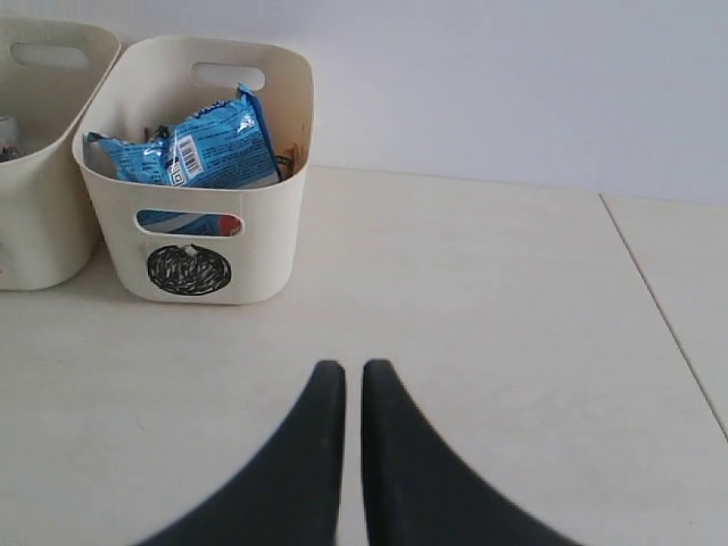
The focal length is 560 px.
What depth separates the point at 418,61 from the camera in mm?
587

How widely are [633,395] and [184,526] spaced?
497mm

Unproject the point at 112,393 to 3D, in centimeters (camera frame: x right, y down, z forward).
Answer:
(-19.1, 11.0, 43.2)

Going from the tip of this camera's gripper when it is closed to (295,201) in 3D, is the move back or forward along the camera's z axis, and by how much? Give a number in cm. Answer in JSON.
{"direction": "forward", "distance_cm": 32.5}

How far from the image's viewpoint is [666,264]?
2.013 feet

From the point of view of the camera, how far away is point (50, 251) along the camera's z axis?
0.471 m

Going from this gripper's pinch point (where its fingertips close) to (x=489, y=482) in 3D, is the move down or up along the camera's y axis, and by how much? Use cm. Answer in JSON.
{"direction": "down", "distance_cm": 13.9}

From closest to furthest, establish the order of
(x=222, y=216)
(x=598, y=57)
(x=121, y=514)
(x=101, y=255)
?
(x=121, y=514) → (x=222, y=216) → (x=101, y=255) → (x=598, y=57)

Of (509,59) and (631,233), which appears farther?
(631,233)

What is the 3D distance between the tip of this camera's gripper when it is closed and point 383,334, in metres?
0.383

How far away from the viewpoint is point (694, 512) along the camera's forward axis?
0.411 meters

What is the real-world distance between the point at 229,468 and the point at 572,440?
263 millimetres

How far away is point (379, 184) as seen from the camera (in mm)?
663

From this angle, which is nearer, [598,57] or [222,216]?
[222,216]

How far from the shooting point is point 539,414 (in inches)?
18.02

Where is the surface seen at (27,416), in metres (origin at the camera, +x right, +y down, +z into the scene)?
(-0.243, 0.122, 0.411)

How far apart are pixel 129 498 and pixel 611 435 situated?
0.362m

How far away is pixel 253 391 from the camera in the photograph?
0.444 metres

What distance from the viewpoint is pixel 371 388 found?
102mm

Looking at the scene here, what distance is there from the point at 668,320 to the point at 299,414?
555 millimetres

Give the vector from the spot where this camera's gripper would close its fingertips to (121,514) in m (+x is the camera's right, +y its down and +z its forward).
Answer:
(-0.156, 0.141, 0.249)

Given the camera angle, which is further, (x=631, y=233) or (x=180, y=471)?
(x=631, y=233)

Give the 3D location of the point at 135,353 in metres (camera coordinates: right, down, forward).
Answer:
(-0.184, 0.085, 0.460)

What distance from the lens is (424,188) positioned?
669 millimetres

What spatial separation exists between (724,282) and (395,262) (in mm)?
353

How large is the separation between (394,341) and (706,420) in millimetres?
267

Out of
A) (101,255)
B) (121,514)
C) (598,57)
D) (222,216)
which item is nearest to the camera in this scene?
(121,514)
